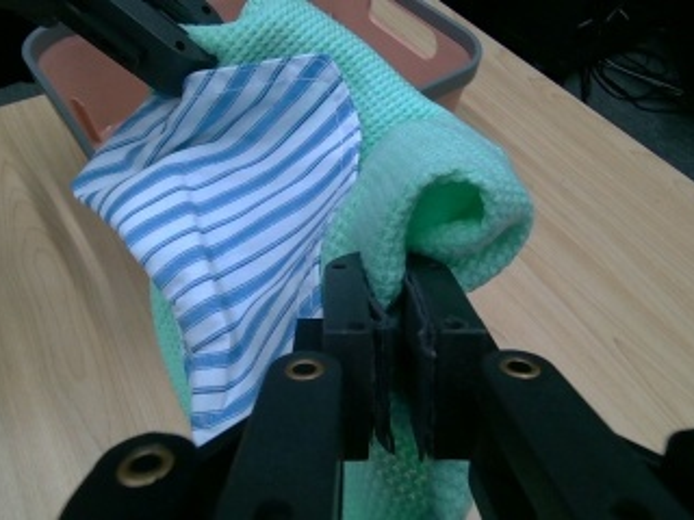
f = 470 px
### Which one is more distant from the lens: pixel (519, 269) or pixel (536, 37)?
pixel (536, 37)

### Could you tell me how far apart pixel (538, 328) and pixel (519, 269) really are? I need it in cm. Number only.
4.6

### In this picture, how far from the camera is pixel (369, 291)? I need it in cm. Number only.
9.8

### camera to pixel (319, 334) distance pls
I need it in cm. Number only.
8.7

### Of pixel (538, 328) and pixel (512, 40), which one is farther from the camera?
pixel (512, 40)

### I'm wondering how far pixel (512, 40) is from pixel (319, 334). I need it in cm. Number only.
173.3

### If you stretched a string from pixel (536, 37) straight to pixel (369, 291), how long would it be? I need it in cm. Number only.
168.0

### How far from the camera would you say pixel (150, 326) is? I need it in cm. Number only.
28.9

